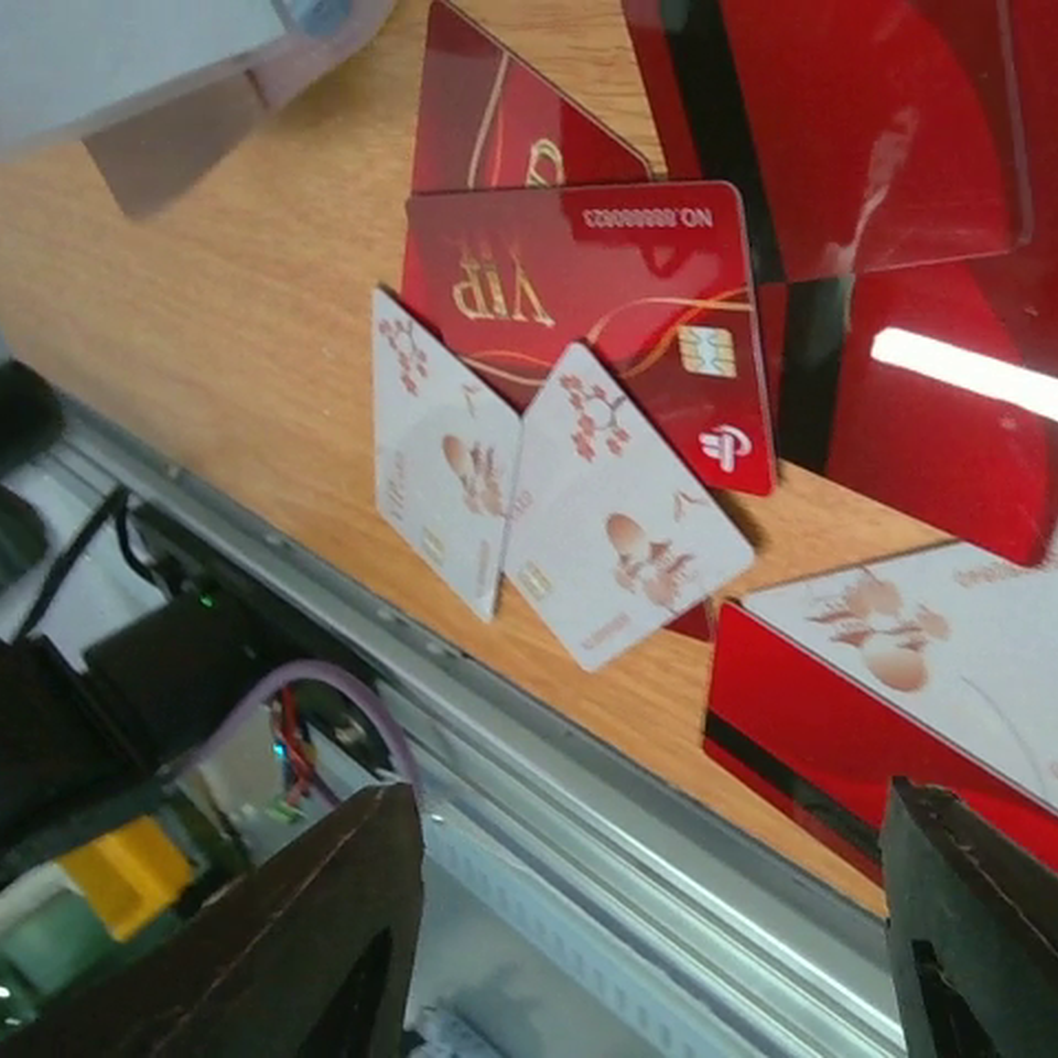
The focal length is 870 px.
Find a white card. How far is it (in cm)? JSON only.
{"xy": [620, 541], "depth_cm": 18.9}
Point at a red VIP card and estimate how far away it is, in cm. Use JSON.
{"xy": [860, 126], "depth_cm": 11.1}
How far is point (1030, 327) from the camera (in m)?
0.11
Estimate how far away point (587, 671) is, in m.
0.23
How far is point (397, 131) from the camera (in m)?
0.17
